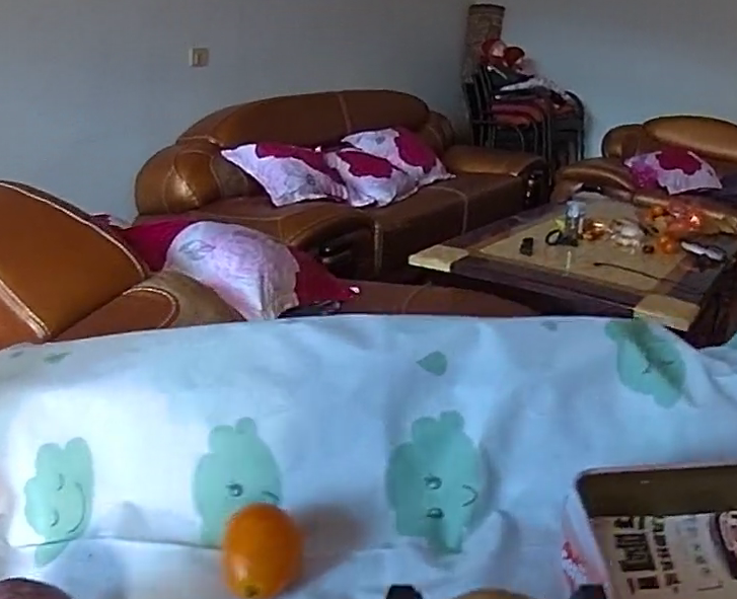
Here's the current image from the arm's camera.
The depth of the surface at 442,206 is 8.8 feet.
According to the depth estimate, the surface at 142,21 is 7.8 feet from the camera.
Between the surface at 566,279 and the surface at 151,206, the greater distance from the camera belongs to the surface at 151,206.
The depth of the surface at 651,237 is 6.3 feet.
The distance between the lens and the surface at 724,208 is 9.5 feet.
